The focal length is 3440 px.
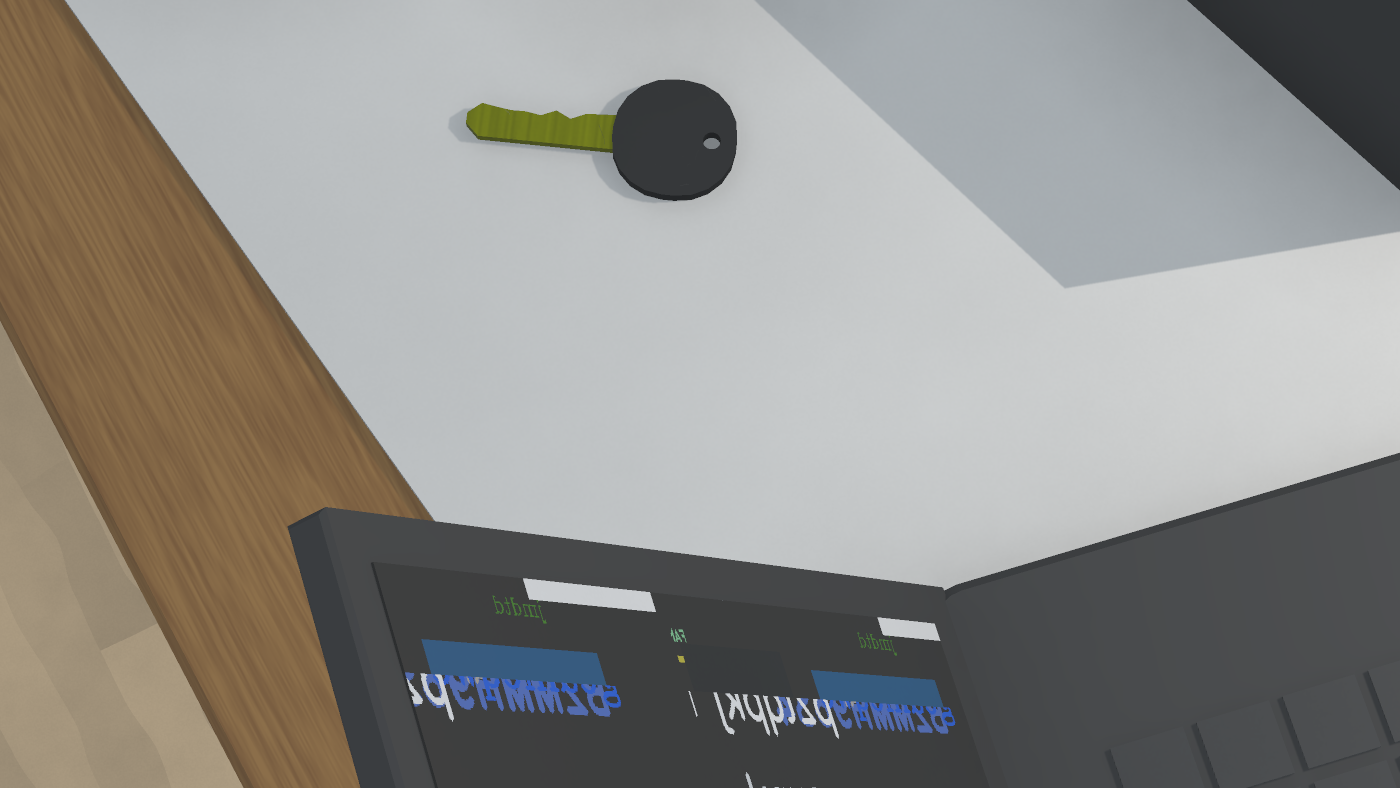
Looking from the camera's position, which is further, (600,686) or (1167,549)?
(1167,549)

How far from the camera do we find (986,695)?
0.72 metres

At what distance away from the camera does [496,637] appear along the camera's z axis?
22.37 inches

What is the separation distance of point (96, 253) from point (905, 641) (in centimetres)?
20.3

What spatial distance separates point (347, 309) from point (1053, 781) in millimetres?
185

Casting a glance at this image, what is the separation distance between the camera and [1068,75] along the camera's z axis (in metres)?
0.77

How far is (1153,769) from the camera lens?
712mm

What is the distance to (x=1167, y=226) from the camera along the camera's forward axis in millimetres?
762

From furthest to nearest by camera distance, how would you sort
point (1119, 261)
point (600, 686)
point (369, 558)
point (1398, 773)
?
point (1119, 261) → point (1398, 773) → point (600, 686) → point (369, 558)

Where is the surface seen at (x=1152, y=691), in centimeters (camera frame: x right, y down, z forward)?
(9.4, 6.2, 71.8)

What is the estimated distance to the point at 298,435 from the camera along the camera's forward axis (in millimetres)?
749

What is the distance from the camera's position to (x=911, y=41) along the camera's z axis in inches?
30.54

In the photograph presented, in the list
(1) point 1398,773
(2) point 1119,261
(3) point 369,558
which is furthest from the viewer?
(2) point 1119,261

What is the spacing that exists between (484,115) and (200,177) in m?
0.07

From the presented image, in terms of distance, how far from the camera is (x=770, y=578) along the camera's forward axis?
661 mm

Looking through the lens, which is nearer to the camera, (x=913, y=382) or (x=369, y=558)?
(x=369, y=558)

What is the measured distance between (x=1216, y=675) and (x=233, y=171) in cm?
24.2

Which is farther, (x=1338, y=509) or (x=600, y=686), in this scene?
(x=1338, y=509)

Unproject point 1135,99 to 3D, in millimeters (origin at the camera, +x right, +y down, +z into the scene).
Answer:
(98, -66, 772)

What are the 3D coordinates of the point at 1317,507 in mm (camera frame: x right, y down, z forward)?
(131, 24, 730)

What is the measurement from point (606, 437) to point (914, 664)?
0.09m

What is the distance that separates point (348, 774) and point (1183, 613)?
17.9 cm

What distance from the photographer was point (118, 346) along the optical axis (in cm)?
75.5
